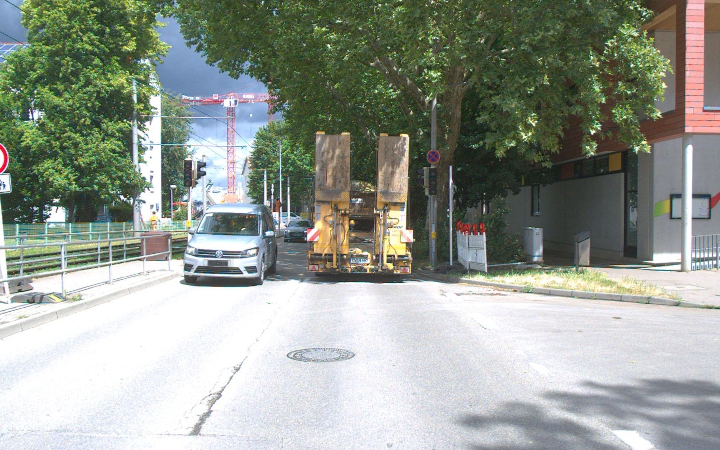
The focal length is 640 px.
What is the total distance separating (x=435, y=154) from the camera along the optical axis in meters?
20.4

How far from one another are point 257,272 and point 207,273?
4.10 ft

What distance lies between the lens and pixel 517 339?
835 centimetres

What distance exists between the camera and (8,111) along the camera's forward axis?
37.4 metres

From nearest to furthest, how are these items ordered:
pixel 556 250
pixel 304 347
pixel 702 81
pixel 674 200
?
pixel 304 347 → pixel 702 81 → pixel 674 200 → pixel 556 250

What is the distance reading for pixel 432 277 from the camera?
1721 cm

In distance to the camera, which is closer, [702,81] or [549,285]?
[549,285]

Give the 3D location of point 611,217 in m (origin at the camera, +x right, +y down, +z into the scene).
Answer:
(9.21, -0.25, 23.33)

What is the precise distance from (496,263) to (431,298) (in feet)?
27.7

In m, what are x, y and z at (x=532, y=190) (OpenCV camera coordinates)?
(9.06, -1.71, 33.66)

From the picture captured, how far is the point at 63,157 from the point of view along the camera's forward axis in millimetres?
36349

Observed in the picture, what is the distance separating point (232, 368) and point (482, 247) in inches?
589

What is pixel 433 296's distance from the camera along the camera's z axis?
12487 mm

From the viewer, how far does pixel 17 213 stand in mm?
36710

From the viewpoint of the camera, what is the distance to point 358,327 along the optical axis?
8.94 metres

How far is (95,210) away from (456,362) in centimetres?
4362

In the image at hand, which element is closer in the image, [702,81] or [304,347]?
[304,347]

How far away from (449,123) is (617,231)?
7.07 metres

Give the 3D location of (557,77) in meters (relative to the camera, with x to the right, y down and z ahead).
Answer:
(5.47, -3.88, 17.69)

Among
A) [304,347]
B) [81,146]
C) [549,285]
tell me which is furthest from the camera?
[81,146]

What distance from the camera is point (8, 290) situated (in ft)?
32.7

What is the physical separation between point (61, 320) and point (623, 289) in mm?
10222

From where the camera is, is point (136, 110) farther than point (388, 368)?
Yes
